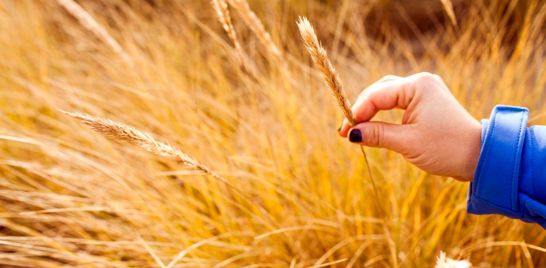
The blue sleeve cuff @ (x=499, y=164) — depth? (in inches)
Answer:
Around 21.0 inches.
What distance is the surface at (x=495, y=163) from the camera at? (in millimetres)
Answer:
535 millimetres from the camera.
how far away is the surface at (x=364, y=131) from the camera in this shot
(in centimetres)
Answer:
Depth: 59.4 centimetres.
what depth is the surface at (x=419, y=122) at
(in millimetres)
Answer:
Maybe 574 millimetres.
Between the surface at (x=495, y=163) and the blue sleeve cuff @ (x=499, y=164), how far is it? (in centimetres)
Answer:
Estimated: 0.4 centimetres.
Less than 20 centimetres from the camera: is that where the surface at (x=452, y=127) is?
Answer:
Nope.
